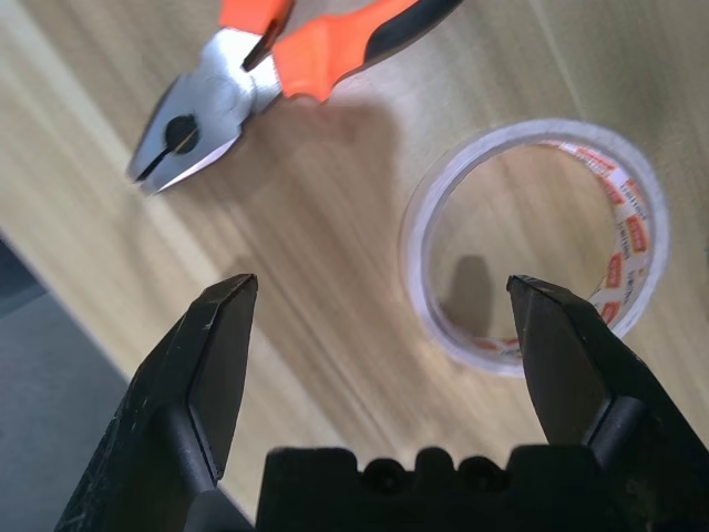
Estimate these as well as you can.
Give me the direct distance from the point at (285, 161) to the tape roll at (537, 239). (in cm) 9.1 cm
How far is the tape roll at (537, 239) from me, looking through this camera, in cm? 15.4 cm
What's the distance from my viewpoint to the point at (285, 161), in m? 0.143 m
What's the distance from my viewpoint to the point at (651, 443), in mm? 73 mm
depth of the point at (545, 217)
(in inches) 6.0 in
